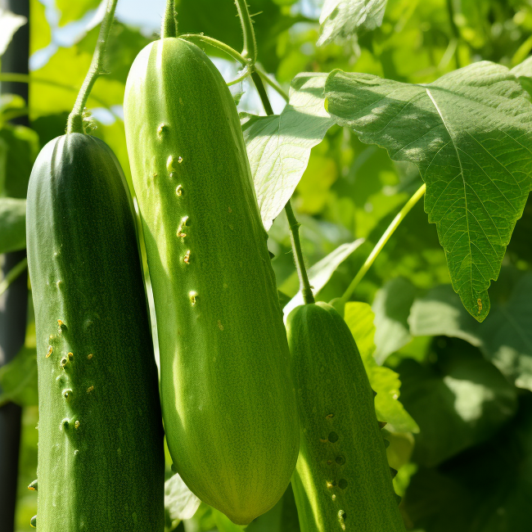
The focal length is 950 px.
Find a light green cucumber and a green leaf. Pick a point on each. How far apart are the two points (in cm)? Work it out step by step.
Light green cucumber: pixel (210, 285), depth ≈ 33.6 cm
Green leaf: pixel (456, 156), depth ≈ 35.3 cm
Gap in the image plane ≈ 10.4 cm
Depth gap = 35.3 - 33.6 = 1.7 cm
Straight-line distance = sqrt(gap in the image plane^2 + depth gap^2) = sqrt(10.4^2 + 1.7^2) = 10.5 cm
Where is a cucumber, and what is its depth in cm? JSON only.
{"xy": [92, 410], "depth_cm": 35.5}
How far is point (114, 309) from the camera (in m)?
0.370
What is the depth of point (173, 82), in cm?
36.0
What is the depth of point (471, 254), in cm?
34.6
